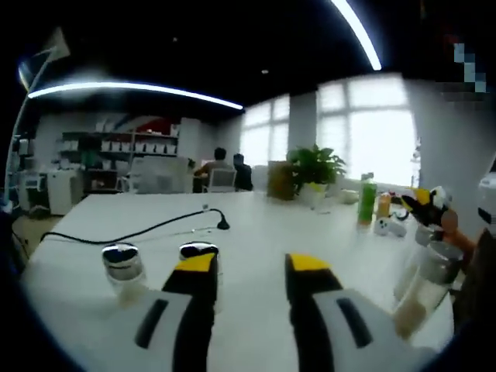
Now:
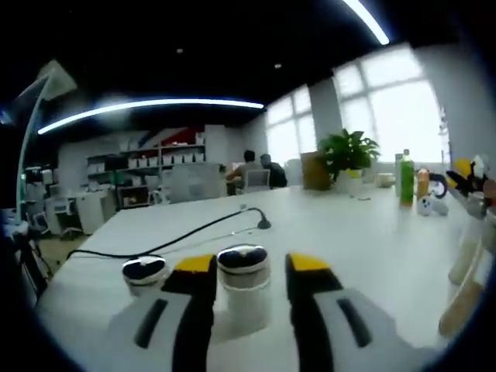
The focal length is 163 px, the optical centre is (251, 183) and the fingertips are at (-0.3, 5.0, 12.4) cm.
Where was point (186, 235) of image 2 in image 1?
[151, 228]
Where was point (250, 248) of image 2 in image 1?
[205, 245]
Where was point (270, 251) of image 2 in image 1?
[225, 251]
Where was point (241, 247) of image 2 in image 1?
[199, 244]
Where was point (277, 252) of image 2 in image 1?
[231, 252]
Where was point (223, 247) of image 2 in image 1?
[183, 242]
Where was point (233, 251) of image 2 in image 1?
[192, 247]
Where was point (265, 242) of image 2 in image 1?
[222, 242]
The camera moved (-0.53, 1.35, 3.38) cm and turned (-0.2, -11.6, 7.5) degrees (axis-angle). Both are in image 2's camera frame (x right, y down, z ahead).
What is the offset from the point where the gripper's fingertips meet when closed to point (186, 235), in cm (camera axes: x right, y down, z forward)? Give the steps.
Same point in image 1: (151, 228)
Lens distortion: too large to triangulate
Depth by eye ~ 33.1 cm
Right of the camera ~ -14.6 cm
Down from the camera ~ 11.8 cm
Offset = (right, down, depth) - fingertips = (-14.6, 11.8, 33.1) - (-0.3, 5.0, 12.4) = (-14.3, 6.8, 20.7) cm
Between the fingers? no
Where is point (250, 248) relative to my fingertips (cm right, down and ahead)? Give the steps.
Same point in image 1: (205, 245)
Lens distortion: small
Corrected for the turn = (205, 245) rotated by (0.2, 11.6, -7.5) degrees = (247, 246)
Parallax in x = 247 - 250 = -3 px, too small to triangulate
Depth by eye ~ 14.1 cm
Right of the camera ~ -0.1 cm
Down from the camera ~ 6.0 cm
Offset = (right, down, depth) - fingertips = (-0.1, 6.0, 14.1) - (-0.3, 5.0, 12.4) = (0.2, 1.0, 1.7) cm
Between the fingers? no
